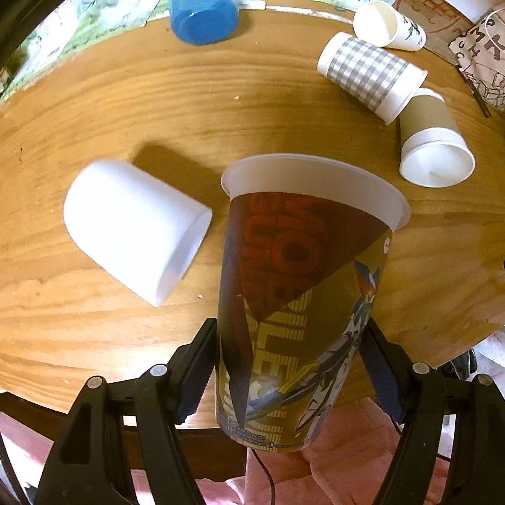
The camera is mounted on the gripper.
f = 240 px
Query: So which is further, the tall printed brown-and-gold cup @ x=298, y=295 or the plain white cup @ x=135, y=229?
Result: The plain white cup.
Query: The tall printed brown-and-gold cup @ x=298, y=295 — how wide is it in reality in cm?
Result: 5.8 centimetres.
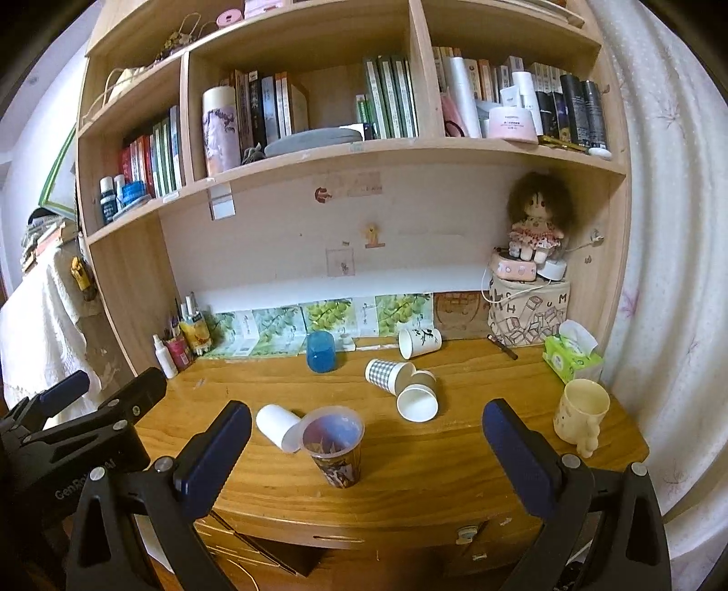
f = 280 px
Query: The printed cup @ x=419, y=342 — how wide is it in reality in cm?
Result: 6.6 centimetres.
